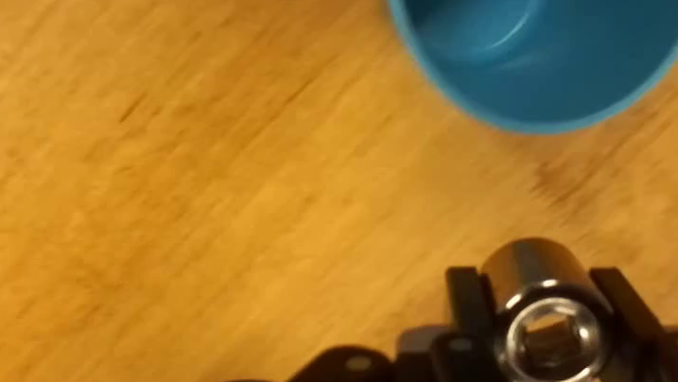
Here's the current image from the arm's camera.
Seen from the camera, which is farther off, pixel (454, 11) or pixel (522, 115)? pixel (454, 11)
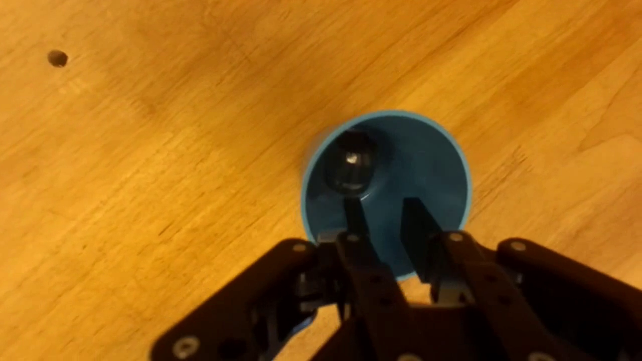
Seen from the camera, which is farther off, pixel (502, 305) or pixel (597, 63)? pixel (597, 63)
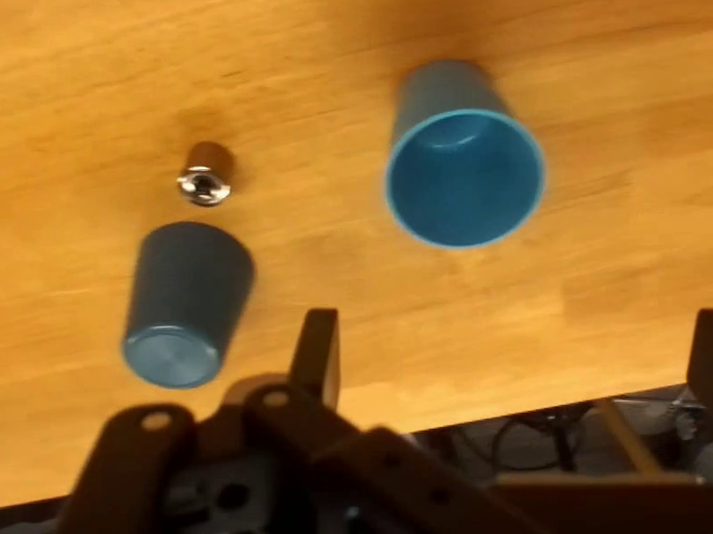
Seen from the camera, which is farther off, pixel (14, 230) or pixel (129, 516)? pixel (14, 230)
